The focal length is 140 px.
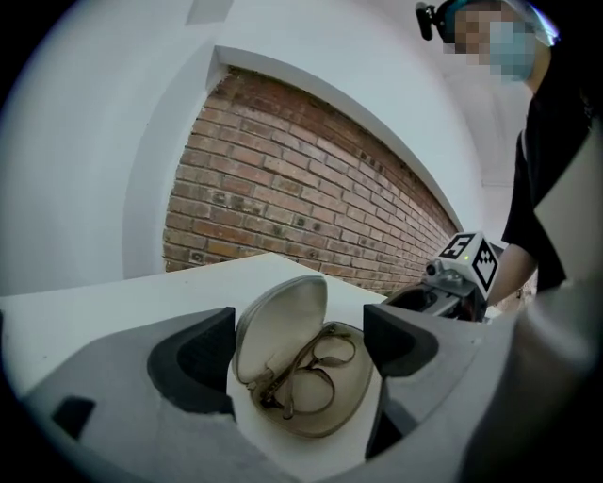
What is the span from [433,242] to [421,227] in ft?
1.198

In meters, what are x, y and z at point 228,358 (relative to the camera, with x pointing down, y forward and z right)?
(0.070, 0.063, -0.043)

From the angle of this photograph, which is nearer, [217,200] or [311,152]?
[217,200]

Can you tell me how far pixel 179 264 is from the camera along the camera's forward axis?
45.0 centimetres

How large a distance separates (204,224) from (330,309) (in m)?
0.493

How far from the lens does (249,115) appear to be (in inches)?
16.61

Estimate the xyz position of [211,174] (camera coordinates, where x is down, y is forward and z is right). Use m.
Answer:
(-0.232, 0.431, -0.322)

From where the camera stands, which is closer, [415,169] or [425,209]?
[415,169]

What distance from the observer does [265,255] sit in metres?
0.500

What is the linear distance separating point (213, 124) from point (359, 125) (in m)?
0.663

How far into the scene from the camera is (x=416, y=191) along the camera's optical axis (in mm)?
829

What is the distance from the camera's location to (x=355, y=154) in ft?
1.992

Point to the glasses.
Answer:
[316, 371]

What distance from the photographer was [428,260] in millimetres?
1088

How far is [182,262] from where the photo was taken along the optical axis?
0.453 metres

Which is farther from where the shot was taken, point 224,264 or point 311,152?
point 311,152

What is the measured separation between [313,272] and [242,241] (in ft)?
0.945

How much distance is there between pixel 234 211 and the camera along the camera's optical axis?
0.485 meters

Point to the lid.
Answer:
(282, 326)
